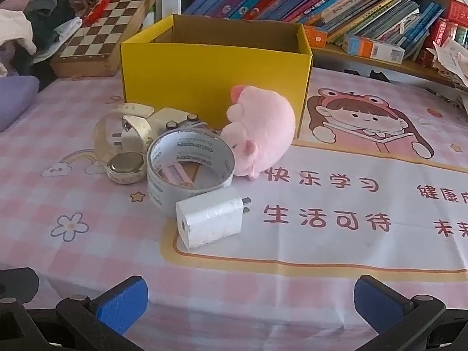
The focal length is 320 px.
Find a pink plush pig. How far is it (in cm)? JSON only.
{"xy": [260, 130], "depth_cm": 32.1}
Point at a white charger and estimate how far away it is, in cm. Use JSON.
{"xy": [211, 217], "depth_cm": 25.2}
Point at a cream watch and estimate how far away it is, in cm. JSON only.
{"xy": [127, 168], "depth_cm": 32.4}
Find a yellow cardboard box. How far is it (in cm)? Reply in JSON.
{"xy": [213, 74], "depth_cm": 36.4}
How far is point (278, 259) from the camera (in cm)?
27.3
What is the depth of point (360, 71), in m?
0.696
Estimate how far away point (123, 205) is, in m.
0.305
